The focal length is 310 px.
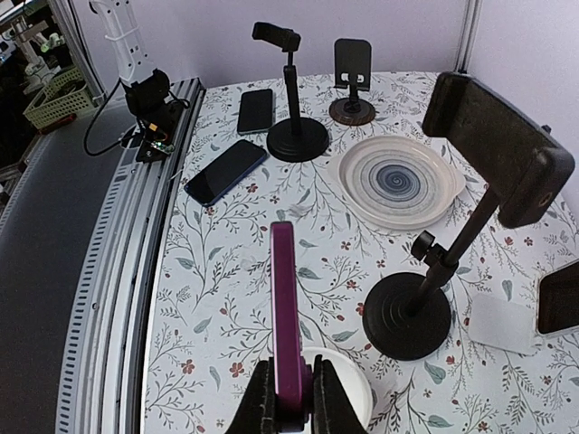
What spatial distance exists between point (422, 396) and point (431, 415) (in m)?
0.03

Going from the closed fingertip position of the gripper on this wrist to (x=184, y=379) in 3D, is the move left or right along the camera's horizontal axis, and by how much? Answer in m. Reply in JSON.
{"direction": "left", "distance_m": 0.131}

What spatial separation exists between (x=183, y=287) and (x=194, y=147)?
28.9 centimetres

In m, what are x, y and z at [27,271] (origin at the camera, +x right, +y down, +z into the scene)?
(-0.502, 0.108, 0.433)

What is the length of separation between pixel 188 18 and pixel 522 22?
0.75 m

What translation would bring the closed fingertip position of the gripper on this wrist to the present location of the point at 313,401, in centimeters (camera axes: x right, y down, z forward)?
(0.5, -0.4, -2.4)

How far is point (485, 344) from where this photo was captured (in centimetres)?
30.8

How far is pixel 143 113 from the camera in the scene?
1.752 feet

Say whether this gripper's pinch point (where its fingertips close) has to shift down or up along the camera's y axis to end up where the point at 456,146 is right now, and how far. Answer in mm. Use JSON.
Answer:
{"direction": "up", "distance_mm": 87}

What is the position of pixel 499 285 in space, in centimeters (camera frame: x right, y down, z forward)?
(28.8, 9.6, 35.0)

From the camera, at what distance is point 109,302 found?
39.1cm

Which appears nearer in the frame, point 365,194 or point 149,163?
point 365,194

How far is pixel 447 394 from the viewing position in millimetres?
284

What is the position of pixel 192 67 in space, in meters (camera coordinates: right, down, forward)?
(-0.258, -0.389, 0.721)

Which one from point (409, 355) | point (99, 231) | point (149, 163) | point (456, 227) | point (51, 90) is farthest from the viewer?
point (51, 90)

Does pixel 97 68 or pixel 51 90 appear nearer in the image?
pixel 97 68

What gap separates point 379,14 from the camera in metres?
0.62

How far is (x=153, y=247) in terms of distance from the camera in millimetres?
445

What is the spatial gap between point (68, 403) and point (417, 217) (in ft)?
1.88

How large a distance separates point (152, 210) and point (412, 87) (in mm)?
606

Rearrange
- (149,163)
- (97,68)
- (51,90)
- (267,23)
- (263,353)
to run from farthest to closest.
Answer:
(51,90)
(97,68)
(149,163)
(267,23)
(263,353)

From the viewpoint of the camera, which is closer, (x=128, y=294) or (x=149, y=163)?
(x=128, y=294)

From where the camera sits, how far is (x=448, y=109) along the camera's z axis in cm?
12.8

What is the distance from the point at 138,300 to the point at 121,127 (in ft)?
1.54

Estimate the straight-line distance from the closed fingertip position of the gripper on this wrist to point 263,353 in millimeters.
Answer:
273

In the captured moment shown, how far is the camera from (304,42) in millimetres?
681

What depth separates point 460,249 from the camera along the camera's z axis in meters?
0.20
